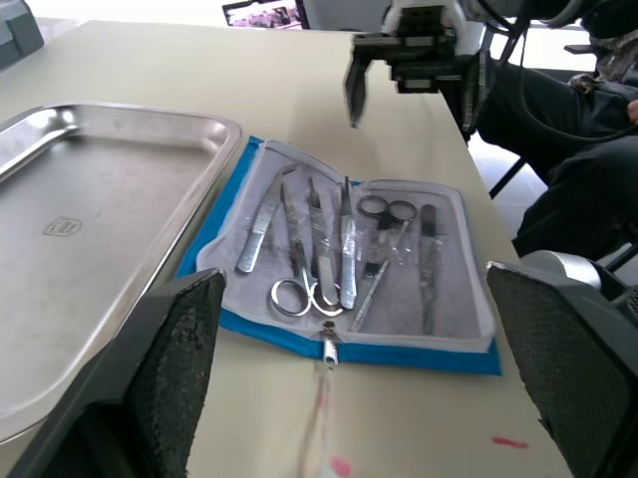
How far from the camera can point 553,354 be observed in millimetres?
75

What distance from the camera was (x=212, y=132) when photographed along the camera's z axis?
0.363 metres

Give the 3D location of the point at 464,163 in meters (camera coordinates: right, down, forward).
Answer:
(0.129, -0.066, 0.351)

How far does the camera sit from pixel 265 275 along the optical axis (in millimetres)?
242

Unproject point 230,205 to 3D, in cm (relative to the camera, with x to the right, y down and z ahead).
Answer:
(-6.2, -2.2, 27.7)

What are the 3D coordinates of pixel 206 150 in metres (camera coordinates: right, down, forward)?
(-0.102, -0.079, 0.357)

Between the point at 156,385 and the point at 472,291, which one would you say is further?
the point at 472,291

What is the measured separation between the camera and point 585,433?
0.067 m

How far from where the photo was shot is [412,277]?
0.245 meters

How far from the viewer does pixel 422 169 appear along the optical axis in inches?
13.49

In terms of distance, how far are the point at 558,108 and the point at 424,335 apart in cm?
95.6

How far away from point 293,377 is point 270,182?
0.535 feet

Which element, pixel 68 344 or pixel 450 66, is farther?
pixel 450 66

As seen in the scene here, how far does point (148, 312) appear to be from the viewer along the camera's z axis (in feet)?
0.230

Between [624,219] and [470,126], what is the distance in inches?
22.07

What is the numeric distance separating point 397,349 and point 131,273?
0.168m

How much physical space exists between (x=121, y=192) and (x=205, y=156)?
7.7cm

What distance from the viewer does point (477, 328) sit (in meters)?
0.220

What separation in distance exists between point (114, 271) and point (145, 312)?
20.5cm

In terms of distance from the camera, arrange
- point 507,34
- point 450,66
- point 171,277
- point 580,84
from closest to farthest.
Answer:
point 171,277 → point 450,66 → point 507,34 → point 580,84

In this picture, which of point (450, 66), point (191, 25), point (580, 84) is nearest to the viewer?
point (450, 66)

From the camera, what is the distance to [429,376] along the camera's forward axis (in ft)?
0.650

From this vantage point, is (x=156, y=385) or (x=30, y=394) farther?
(x=30, y=394)
